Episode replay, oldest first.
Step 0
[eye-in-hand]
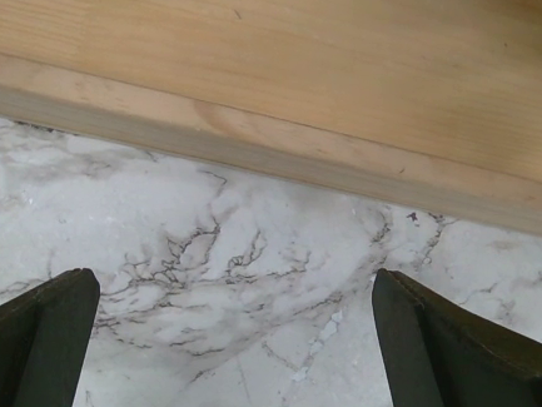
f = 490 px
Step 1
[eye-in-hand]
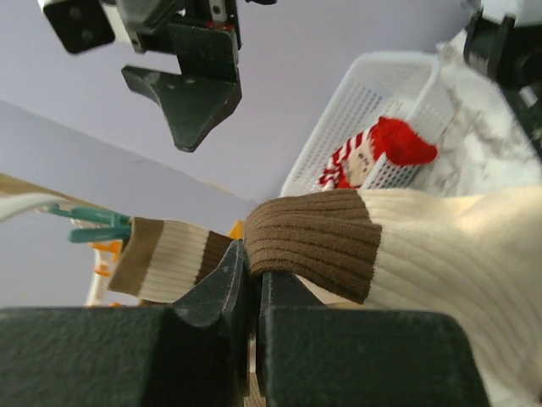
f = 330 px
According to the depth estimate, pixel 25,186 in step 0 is 264 mm from the camera.
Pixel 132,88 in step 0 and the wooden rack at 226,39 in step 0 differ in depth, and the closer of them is pixel 132,88 in step 0.
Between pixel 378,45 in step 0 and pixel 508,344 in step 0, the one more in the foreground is pixel 508,344 in step 0.
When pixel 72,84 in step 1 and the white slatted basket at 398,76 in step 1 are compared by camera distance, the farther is pixel 72,84 in step 1.
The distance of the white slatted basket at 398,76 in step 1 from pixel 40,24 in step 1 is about 723 mm.
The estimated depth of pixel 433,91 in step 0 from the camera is 316 mm.
